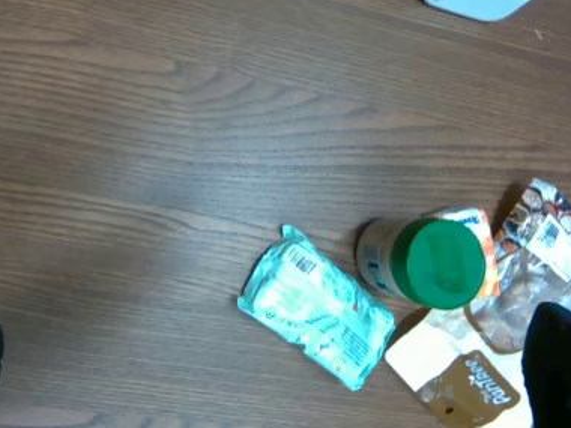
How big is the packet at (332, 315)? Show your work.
Physical span ≈ 12.1 cm
Opposite edges: (259, 262), (382, 351)
Span in pixels = √((382 − 259)² + (351 − 262)²) = 152 px
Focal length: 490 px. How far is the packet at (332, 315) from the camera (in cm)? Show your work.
Depth = focal length × physical span / span in pixels = 490 × 12.1 / 152 = 39.0 cm
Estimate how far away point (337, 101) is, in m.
0.440
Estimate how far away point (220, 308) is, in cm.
39.9
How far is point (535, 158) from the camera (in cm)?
47.9
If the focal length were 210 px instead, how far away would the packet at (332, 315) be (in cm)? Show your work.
Depth = focal length × physical span / span in pixels = 210 × 12.1 / 152 = 16.7 cm
